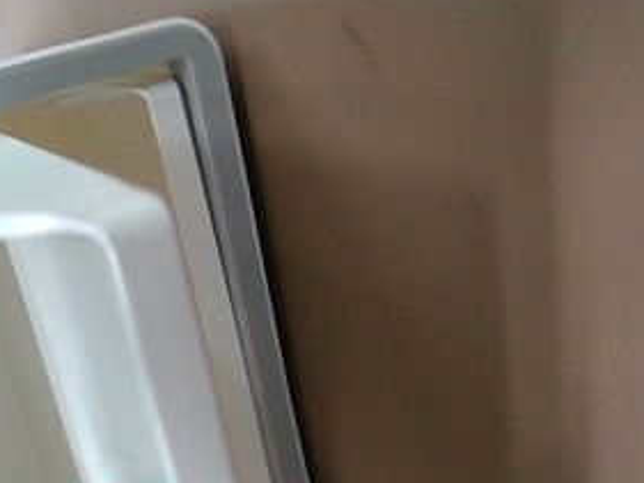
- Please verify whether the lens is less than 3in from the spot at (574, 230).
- No
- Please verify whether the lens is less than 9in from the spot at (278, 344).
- No
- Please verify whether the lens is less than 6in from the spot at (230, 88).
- No
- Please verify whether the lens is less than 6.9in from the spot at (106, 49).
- No
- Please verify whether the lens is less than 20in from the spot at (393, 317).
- Yes
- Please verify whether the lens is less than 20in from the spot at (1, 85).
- Yes
